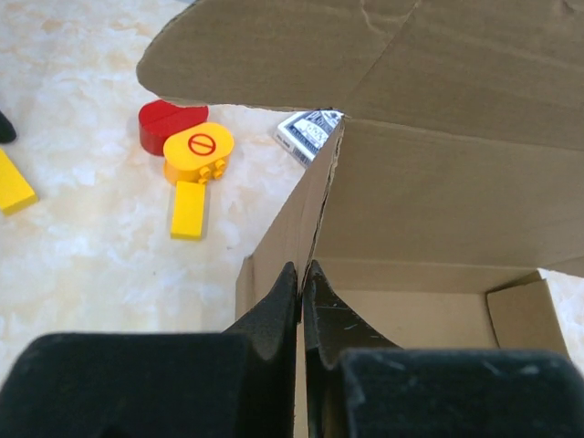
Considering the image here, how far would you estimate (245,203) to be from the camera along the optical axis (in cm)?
36.8

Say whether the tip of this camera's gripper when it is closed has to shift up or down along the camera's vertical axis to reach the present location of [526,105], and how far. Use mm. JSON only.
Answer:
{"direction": "up", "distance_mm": 52}

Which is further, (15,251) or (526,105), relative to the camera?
(15,251)

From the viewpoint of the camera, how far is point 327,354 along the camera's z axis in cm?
6.6

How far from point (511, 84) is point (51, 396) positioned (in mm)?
117

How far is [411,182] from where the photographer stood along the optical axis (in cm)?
15.5

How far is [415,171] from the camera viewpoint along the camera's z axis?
5.82 inches

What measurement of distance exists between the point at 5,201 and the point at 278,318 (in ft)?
0.975

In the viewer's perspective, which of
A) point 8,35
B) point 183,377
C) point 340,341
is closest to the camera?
point 183,377

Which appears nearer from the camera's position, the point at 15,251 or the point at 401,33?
the point at 401,33

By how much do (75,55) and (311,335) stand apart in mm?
416

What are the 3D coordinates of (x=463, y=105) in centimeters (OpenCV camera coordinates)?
(4.9, -3.3, 11.1)

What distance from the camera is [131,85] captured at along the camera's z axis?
0.390m

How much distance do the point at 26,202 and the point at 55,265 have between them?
0.182ft

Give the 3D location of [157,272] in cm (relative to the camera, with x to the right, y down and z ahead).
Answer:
(-10.7, 4.3, 31.7)

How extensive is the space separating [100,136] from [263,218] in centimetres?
16.2

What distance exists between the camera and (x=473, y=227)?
0.207m

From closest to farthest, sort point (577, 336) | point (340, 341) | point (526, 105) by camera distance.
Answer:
point (340, 341) → point (526, 105) → point (577, 336)

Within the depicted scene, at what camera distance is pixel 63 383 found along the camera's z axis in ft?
0.104

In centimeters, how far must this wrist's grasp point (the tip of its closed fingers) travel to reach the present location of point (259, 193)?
23.4

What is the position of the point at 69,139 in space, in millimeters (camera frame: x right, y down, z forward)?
(-193, -69, 345)

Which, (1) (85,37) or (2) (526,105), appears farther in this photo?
(1) (85,37)

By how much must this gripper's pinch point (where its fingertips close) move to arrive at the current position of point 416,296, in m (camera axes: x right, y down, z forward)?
(0.100, 0.045, 0.177)

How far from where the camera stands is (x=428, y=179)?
0.503ft

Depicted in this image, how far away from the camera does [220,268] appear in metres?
0.333

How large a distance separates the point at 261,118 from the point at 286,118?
29 millimetres

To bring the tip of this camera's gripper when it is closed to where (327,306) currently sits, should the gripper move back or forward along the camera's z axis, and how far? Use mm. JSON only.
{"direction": "back", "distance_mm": 52}
